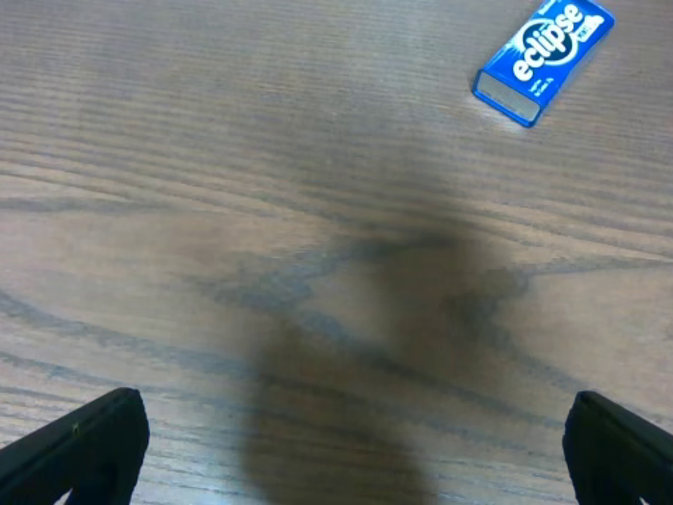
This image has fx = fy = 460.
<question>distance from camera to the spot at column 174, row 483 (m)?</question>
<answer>About 0.182 metres</answer>
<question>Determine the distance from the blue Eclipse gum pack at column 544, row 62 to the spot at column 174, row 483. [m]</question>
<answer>About 0.257 metres</answer>
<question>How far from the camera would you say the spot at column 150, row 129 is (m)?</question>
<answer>About 0.245 metres</answer>
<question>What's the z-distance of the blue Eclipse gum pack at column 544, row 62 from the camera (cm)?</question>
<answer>About 22.6 centimetres</answer>
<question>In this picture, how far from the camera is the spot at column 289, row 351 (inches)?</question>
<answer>About 7.9 inches</answer>
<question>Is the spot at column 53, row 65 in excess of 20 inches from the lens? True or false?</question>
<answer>False</answer>
